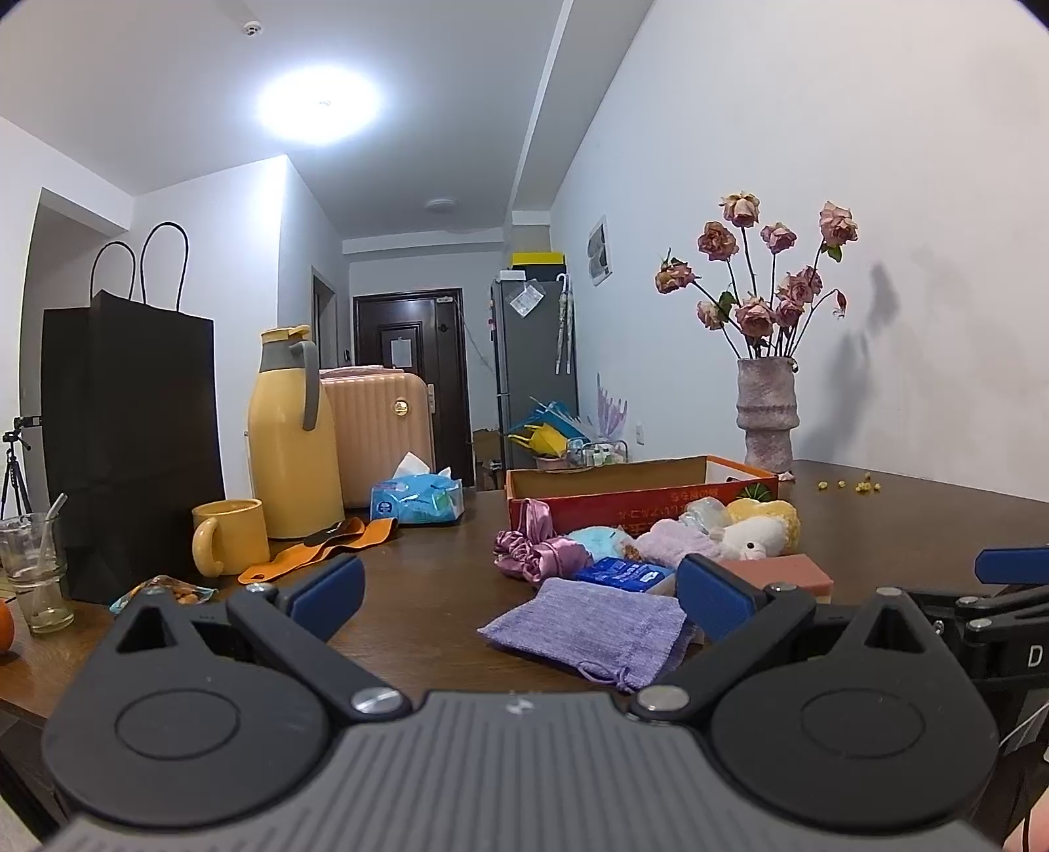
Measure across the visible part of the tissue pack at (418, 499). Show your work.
True size: about 13.6 cm
Opposite edges: (370, 502), (462, 497)
Size in pixels = sqrt((462 - 370)^2 + (502 - 497)^2) = 92 px
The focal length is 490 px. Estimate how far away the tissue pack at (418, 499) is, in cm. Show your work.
Distance from the camera = focal length * true size / size in pixels = 490 * 13.6 / 92 = 72.4 cm
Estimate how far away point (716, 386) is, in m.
1.504
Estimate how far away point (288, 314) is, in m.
2.893
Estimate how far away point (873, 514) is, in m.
0.531
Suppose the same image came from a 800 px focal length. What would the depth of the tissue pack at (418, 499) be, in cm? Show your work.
Distance from the camera = focal length * true size / size in pixels = 800 * 13.6 / 92 = 118.3 cm
